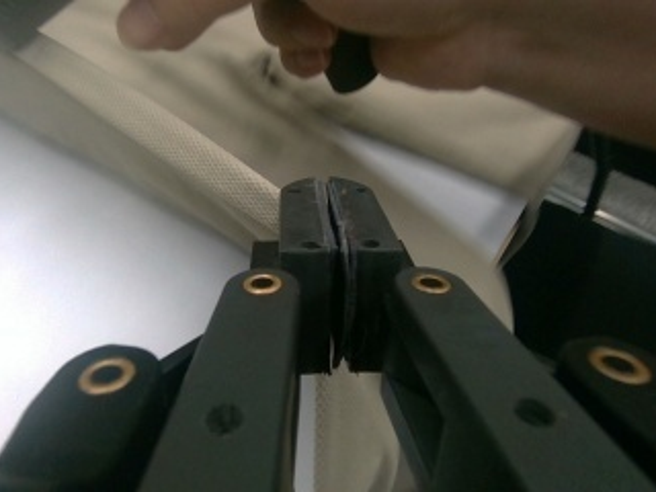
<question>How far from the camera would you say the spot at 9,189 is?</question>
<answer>Roughly 19.2 centimeters.</answer>
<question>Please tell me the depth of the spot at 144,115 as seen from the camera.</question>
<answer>Roughly 15.3 centimeters.</answer>
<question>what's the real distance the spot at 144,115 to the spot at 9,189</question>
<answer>Roughly 9.1 centimeters.</answer>
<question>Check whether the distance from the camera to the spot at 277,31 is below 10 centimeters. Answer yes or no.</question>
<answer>No.</answer>
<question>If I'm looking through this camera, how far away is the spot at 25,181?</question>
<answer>Roughly 19.6 centimeters.</answer>
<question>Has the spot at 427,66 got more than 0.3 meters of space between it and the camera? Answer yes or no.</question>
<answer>No.</answer>
